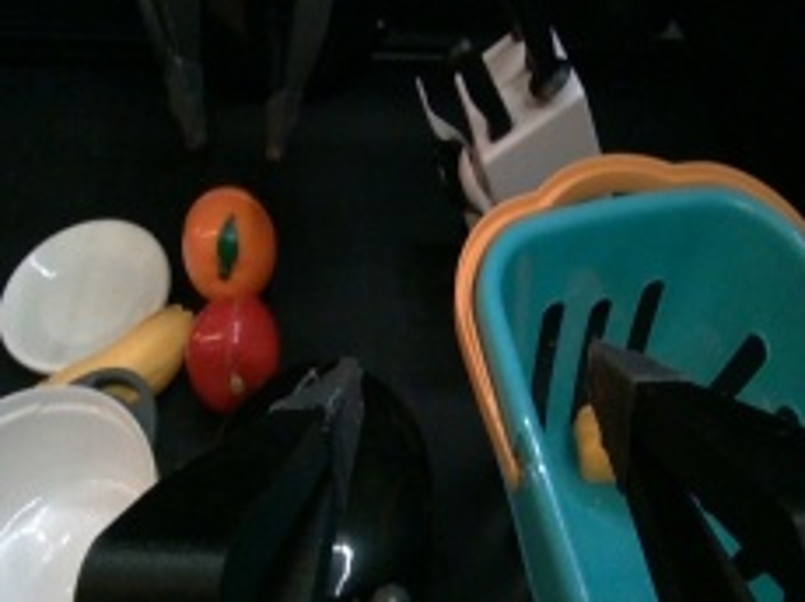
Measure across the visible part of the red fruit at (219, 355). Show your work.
True size ~ 5.1 cm
Edge pixels: (187, 355), (278, 355)
Size in pixels = 278 - 187 = 91 px
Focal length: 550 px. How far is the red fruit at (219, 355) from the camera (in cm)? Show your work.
Depth = focal length * true size / size in pixels = 550 * 5.1 / 91 = 30.8 cm
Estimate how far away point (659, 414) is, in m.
0.107
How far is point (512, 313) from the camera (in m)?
0.275
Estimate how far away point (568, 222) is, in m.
0.269
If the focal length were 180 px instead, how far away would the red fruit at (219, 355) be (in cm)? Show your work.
Depth = focal length * true size / size in pixels = 180 * 5.1 / 91 = 10.1 cm
